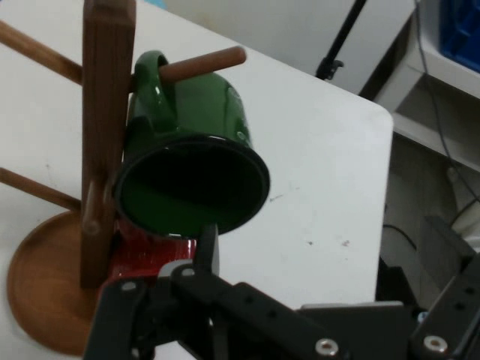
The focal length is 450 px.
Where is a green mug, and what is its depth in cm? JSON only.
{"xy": [192, 172], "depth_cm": 30.4}
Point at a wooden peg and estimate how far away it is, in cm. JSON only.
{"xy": [9, 178], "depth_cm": 28.6}
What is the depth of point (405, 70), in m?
1.17
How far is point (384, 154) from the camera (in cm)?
65.0
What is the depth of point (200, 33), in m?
0.71
